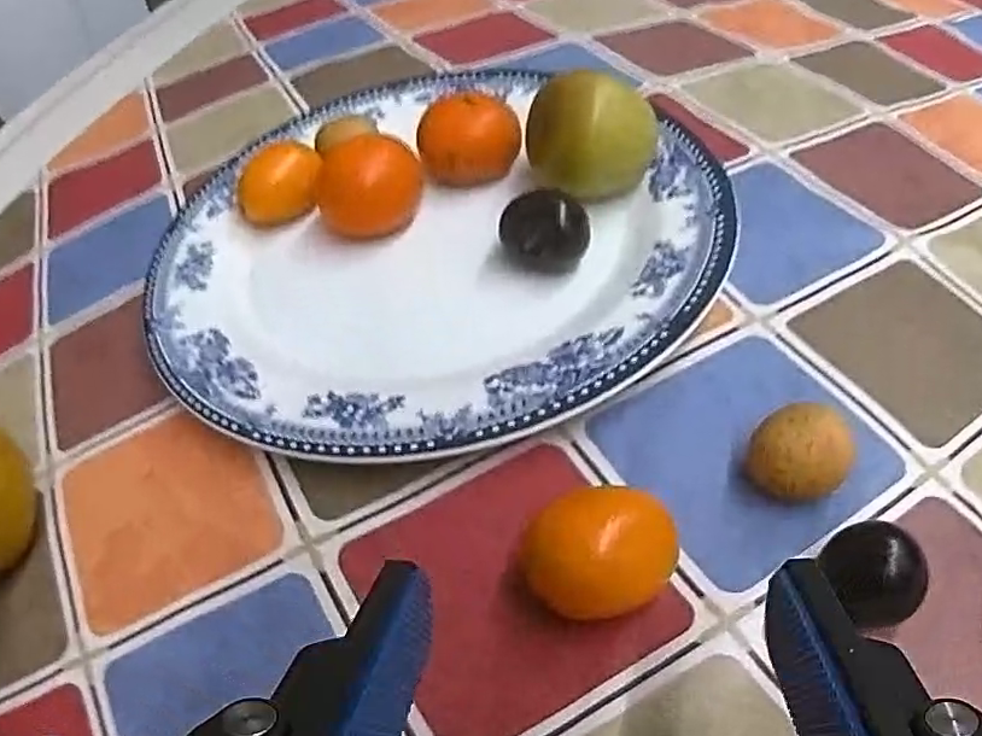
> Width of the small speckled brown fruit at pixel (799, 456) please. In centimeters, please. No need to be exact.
around 3 centimeters
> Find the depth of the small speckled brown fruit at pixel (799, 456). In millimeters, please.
around 178 millimeters
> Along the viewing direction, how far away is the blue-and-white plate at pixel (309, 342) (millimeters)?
around 228 millimeters
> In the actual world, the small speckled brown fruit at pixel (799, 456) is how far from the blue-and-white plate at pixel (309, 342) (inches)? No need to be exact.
around 6 inches
